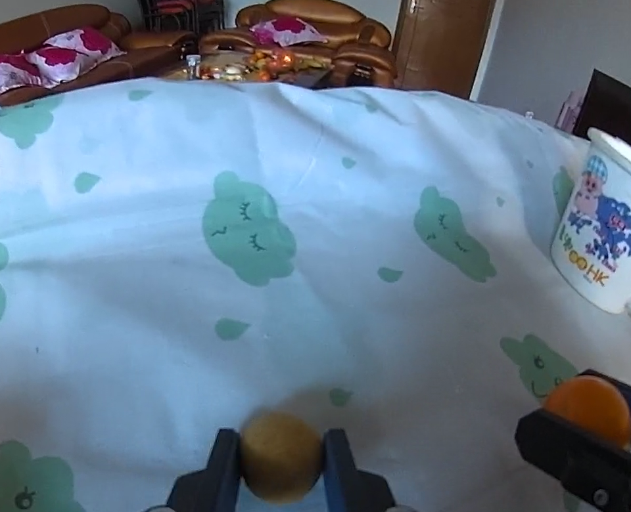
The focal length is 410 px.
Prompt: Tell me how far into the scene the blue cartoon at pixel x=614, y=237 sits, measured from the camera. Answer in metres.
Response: about 0.194 m

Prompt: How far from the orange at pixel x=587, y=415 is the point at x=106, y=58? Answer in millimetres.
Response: about 2930 mm

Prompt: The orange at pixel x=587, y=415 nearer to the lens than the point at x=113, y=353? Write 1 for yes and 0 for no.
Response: 1

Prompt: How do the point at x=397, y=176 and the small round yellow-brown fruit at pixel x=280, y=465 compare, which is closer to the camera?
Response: the small round yellow-brown fruit at pixel x=280, y=465

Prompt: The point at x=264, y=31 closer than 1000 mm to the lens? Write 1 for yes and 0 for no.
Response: 0

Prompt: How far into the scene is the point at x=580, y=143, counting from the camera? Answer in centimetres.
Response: about 33.0 cm

